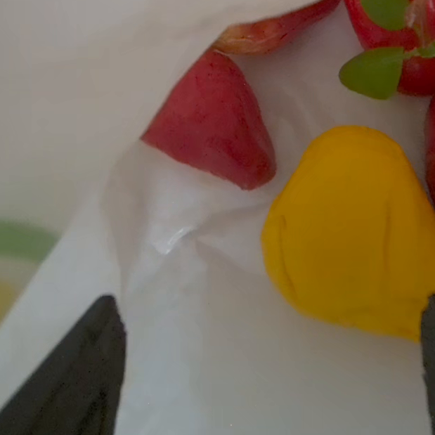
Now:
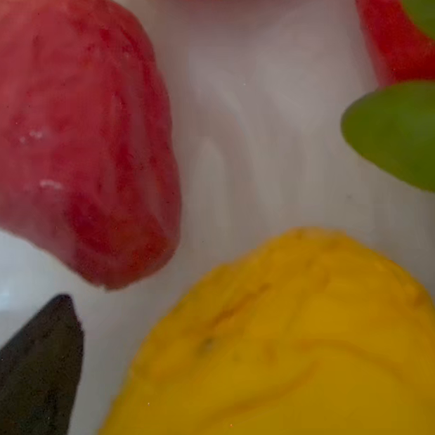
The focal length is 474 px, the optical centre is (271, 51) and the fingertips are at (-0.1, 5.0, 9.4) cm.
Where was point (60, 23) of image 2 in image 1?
[204, 67]
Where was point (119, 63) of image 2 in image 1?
[232, 80]
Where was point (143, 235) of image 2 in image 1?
[259, 158]
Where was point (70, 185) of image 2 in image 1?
[222, 136]
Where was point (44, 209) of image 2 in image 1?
[213, 147]
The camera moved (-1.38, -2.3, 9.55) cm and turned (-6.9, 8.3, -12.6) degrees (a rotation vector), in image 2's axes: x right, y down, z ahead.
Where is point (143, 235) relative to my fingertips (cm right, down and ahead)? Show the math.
Match in image 1: (259, 158)
Lens distortion: small
With the camera's turn undone = (259, 158) rotated by (6.9, -8.3, 12.6) degrees = (174, 88)
Disparity in y = 88 − 235 = -147 px
Pixels from centre = 88 − 51 = 37 px
Depth = (focal length × move down − pixels from centre × move ahead) / disparity = (474 × (-2.3) − 37 × 9.55) / (-147) = (-1090.2 − 353.35) / (-147) = -1443.55 / (-147) = 9.8 cm
Right of the camera ≈ -2.7 cm
Down from the camera ≈ 3.6 cm
From the fingertips = (right, down, depth) − fingertips = (-2.7, 3.6, 9.8) − (-0.1, 5.0, 9.4) = (-2.6, -1.4, 0.4) cm
Between the fingers? maybe
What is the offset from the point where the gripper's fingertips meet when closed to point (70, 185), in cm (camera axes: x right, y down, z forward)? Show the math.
Match in image 1: (222, 136)
Lens distortion: small
With the camera's turn undone = (222, 136) rotated by (6.9, -8.3, 12.6) degrees = (141, 59)
Disparity in y = 59 − 185 = -126 px
Pixels from centre = 59 − 51 = 8 px
Depth = (focal length × move down − pixels from centre × move ahead) / disparity = (474 × (-2.3) − 8 × 9.55) / (-126) = (-1090.2 − 76.4) / (-126) = -1166.6 / (-126) = 9.3 cm
Right of the camera = (x − centre x) × depth / focal length = (70 − 271) × 9.3 / 474 = -3.9 cm
Down from the camera = (y − centre y) × depth / focal length = (185 − 51) × 9.3 / 474 = 2.6 cm
From the fingertips = (right, down, depth) − fingertips = (-3.9, 2.6, 9.3) − (-0.1, 5.0, 9.4) = (-3.8, -2.4, -0.1) cm
Between the fingers? no
